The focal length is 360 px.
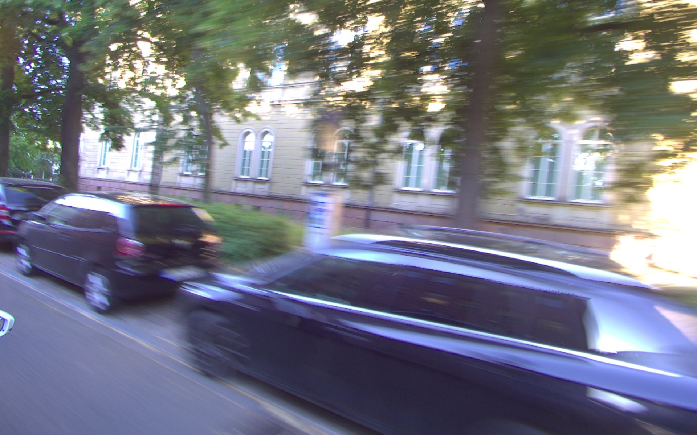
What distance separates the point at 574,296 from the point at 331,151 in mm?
5221

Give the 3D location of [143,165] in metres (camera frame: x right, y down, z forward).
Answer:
(-17.50, -5.03, 30.37)

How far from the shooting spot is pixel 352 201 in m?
21.0

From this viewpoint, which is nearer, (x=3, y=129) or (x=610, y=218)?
(x=610, y=218)

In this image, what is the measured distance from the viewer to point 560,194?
628 inches

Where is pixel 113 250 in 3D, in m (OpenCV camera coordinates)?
(-2.87, 0.27, 4.35)

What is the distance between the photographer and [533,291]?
212cm

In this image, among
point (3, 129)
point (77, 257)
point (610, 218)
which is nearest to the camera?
point (77, 257)

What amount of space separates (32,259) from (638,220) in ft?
62.2

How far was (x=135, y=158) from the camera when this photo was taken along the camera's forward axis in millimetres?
31660

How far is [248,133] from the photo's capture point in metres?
25.7

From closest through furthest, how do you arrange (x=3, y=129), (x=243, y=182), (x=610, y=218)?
1. (x=610, y=218)
2. (x=3, y=129)
3. (x=243, y=182)

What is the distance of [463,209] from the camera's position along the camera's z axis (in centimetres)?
614

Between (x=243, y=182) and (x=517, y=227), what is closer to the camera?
(x=517, y=227)

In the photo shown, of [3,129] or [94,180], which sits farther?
[94,180]

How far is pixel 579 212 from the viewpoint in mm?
15575

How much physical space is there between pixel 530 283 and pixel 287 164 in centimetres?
2251

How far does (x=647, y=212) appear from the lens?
14457mm

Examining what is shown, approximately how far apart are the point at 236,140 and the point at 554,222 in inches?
821

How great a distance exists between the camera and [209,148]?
9723mm

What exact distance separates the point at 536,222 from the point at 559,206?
44.2 inches

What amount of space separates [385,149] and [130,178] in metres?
29.2

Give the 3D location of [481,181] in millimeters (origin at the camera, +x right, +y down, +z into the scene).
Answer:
(2255, -751, 6133)
